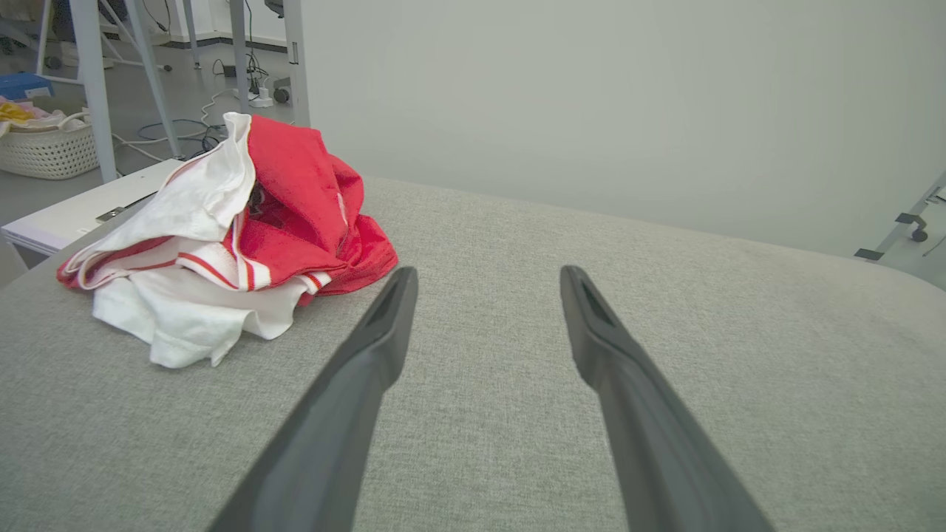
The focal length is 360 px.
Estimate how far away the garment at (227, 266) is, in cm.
25.0
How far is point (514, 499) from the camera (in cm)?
17.9
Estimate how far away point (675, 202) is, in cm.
69.2
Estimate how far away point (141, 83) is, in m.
1.720
